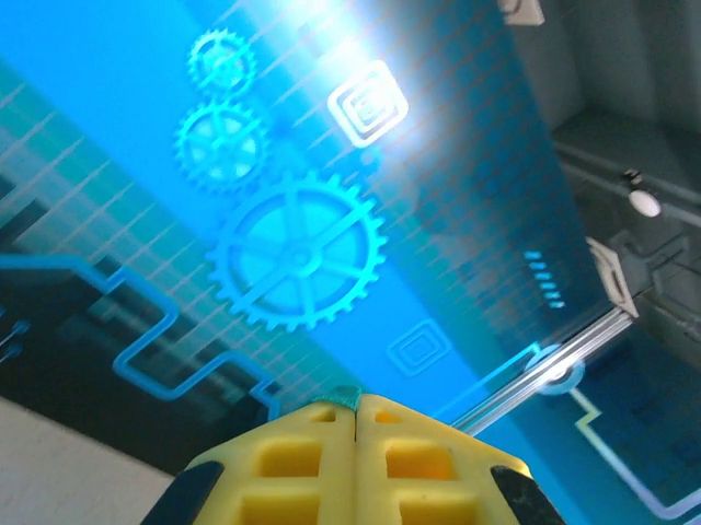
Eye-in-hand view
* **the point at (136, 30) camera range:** 48 centimetres
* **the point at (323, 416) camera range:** 8 centimetres
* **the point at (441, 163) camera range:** 66 centimetres
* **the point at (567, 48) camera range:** 308 centimetres
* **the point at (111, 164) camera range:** 54 centimetres
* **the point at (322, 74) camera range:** 55 centimetres
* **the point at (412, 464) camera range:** 7 centimetres
